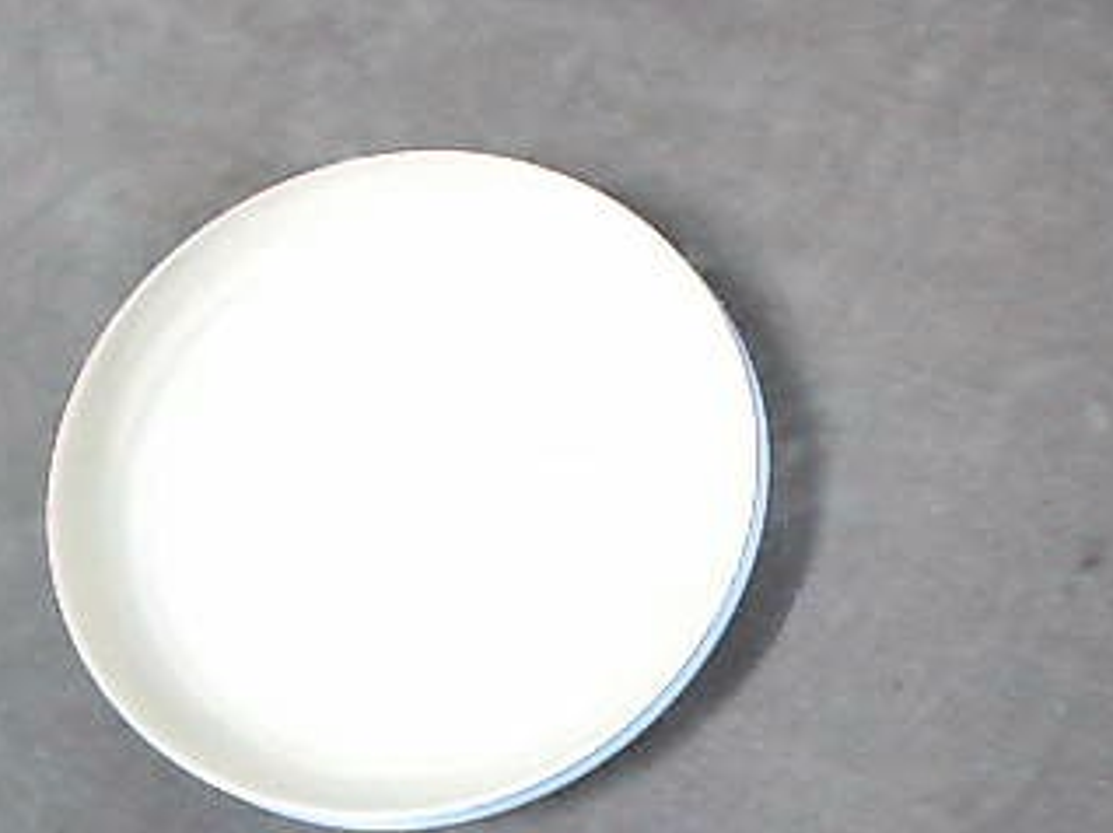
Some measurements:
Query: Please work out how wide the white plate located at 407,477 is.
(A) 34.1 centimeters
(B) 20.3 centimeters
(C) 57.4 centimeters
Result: (B) 20.3 centimeters
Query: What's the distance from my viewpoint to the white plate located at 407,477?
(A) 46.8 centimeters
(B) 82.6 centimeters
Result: (A) 46.8 centimeters
